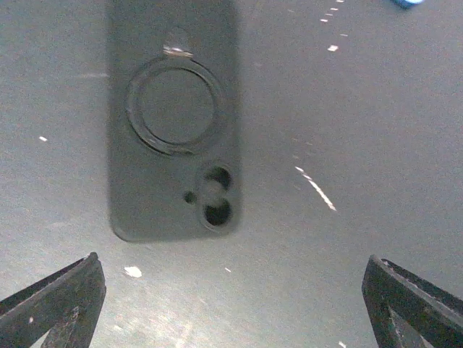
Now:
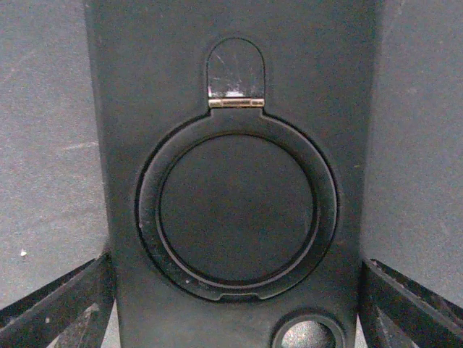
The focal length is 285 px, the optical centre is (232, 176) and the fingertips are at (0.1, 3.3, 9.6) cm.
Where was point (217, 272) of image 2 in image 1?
[168, 138]
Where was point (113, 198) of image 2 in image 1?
[114, 94]
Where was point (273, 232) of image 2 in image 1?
[196, 118]
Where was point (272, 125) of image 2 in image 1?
[195, 65]
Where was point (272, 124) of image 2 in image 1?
[195, 65]
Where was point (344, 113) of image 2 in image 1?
[227, 64]
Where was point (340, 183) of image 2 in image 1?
[227, 94]
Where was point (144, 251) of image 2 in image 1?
[128, 123]
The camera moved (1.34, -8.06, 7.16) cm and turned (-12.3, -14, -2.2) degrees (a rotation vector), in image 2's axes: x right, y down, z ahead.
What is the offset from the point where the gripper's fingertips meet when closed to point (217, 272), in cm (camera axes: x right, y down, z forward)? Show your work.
In image 1: (168, 138)
Lens distortion: small
Without the rotation = (168, 138) rotated by (12.3, 14, 2.2) degrees = (240, 73)
Parallax in y = 73 − 272 = -199 px
Pixels from centre = 73 − 176 = -103 px
Depth = (focal length × move down − pixels from centre × move ahead) / parallax = (285 × (-8.06) − (-103) × 7.16) / (-199) = (-2297.1 − (-737.48)) / (-199) = -1559.62 / (-199) = 7.8 cm
Right of the camera = (x − centre x) × depth / focal length = (217 − 232) × 7.8 / 285 = -0.4 cm
Down from the camera = (y − centre y) × depth / focal length = (272 − 176) × 7.8 / 285 = 2.6 cm
Offset = (right, down, depth) − fingertips = (-0.4, 2.6, 7.8) − (0.1, 3.3, 9.6) = (-0.5, -0.7, -1.8) cm
Between the fingers? maybe
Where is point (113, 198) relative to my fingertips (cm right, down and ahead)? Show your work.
In image 1: (114, 94)
Lens distortion: small
Without the rotation = (114, 94) rotated by (12.3, 14, 2.2) degrees = (187, 27)
Parallax in y = 27 − 198 = -171 px
Pixels from centre = 27 − 176 = -149 px
Depth = (focal length × move down − pixels from centre × move ahead) / parallax = (285 × (-8.06) − (-149) × 7.16) / (-171) = (-2297.1 − (-1066.84)) / (-171) = -1230.26 / (-171) = 7.2 cm
Right of the camera = (x − centre x) × depth / focal length = (113 − 232) × 7.2 / 285 = -3.0 cm
Down from the camera = (y − centre y) × depth / focal length = (198 − 176) × 7.2 / 285 = 0.6 cm
Offset = (right, down, depth) − fingertips = (-3.0, 0.6, 7.2) − (0.1, 3.3, 9.6) = (-3.1, -2.7, -2.4) cm
Between the fingers? no
